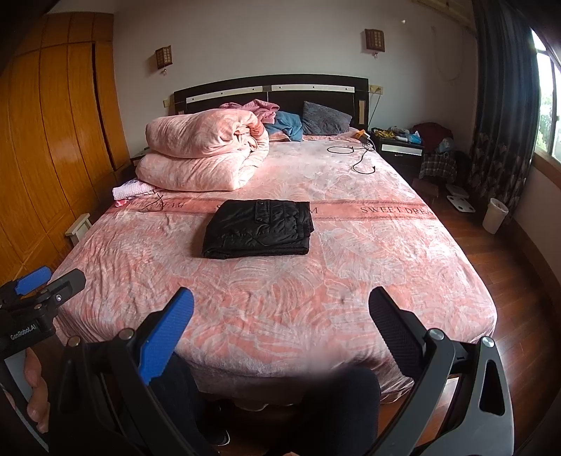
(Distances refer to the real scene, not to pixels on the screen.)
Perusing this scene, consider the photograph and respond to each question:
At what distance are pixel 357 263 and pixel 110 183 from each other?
261.7 centimetres

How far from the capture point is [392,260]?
0.591 metres

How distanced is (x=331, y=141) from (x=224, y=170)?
1.050 metres

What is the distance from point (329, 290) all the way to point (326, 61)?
2.097 meters

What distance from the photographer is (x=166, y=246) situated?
0.689 metres

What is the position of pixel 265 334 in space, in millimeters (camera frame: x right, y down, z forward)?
(-36, 230, 434)

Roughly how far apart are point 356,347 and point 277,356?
0.169 metres

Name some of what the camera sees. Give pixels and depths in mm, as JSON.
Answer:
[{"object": "pink bed", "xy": [386, 274], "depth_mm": 553}]

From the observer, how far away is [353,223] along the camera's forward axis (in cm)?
74.7

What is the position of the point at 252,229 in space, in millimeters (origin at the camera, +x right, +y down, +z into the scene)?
(-85, -3, 627)

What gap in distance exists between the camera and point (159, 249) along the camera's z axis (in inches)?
26.52

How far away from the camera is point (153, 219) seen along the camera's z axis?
2.727ft

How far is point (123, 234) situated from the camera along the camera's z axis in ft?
2.471

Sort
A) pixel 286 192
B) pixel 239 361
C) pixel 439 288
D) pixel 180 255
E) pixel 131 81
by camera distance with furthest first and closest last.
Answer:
pixel 131 81, pixel 286 192, pixel 180 255, pixel 439 288, pixel 239 361

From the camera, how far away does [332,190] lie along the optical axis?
0.948 metres

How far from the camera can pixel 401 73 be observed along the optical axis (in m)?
1.545

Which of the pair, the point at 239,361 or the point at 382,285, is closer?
the point at 239,361

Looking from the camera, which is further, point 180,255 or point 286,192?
point 286,192
